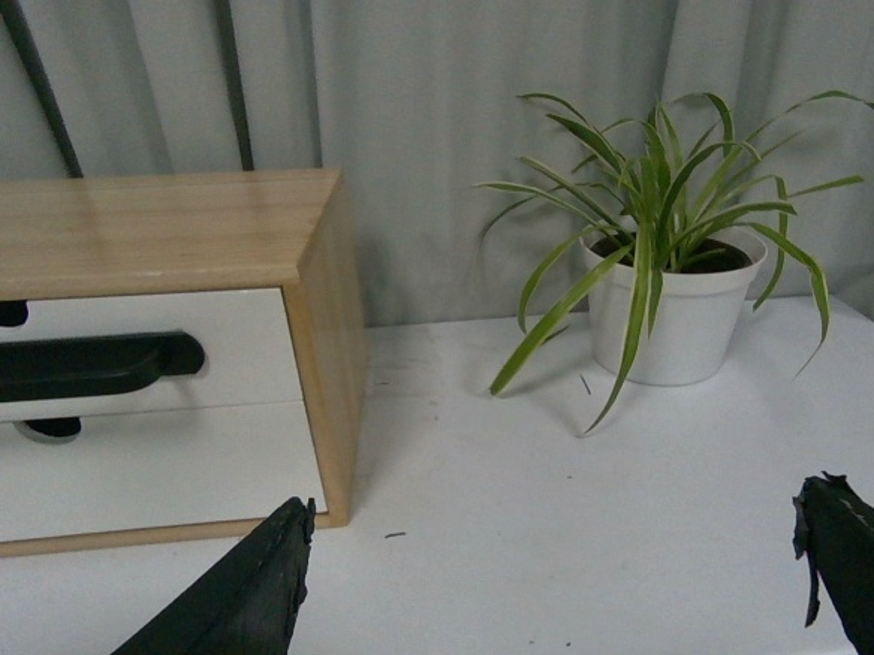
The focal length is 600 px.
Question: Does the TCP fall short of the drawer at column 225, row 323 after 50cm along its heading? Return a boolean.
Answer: false

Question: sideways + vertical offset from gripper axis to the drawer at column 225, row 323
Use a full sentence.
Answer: The sideways and vertical offset from the gripper's axis to the drawer at column 225, row 323 is 0.159m to the left and 0.084m down.

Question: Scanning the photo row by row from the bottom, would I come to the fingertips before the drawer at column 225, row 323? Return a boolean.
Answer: True.

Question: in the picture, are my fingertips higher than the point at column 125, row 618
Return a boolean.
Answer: True.

